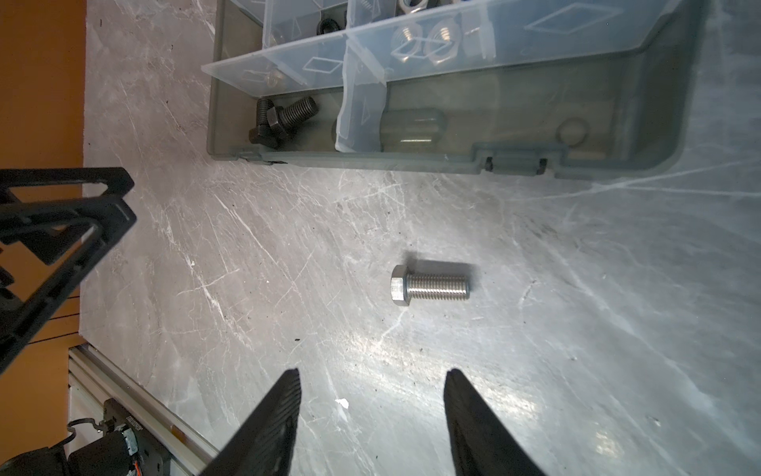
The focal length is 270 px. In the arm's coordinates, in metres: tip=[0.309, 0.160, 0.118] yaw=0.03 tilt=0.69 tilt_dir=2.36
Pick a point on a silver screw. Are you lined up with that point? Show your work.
Silver screw: at (424, 286)
Where the gripper would land if it went straight down: (444, 309)
Offset right in the picture ≈ -0.008 m
Offset up in the picture ≈ 0.017 m
Picture right, in the arm's axes = (cos(yaw), sin(yaw)) = (cos(0.03), sin(0.03)) = (1.000, 0.030)
Picture up, in the arm's axes = (-sin(yaw), cos(yaw)) = (-0.030, 1.000)
Move = offset right * picture right + offset up * picture up = -0.008 * (1.000, 0.030) + 0.017 * (-0.030, 1.000) = (-0.009, 0.017) m
Target = tip + move = (0.309, 0.160) + (-0.009, 0.017) = (0.300, 0.177) m
Distance to move = sqrt((-0.009)^2 + 0.017^2) = 0.019 m
Lined up (within 0.02 m)? 0.019 < 0.02, so yes
